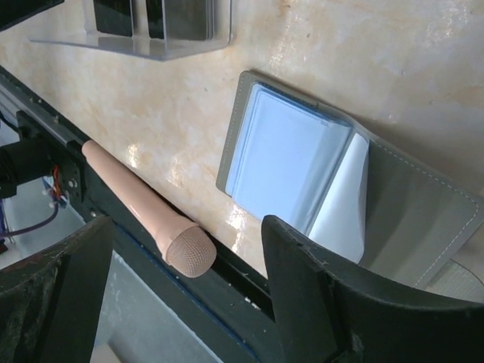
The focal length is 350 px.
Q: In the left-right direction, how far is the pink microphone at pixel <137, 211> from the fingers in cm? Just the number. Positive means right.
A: -5.9
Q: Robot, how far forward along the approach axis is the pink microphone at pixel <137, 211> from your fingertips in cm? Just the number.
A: 12.8
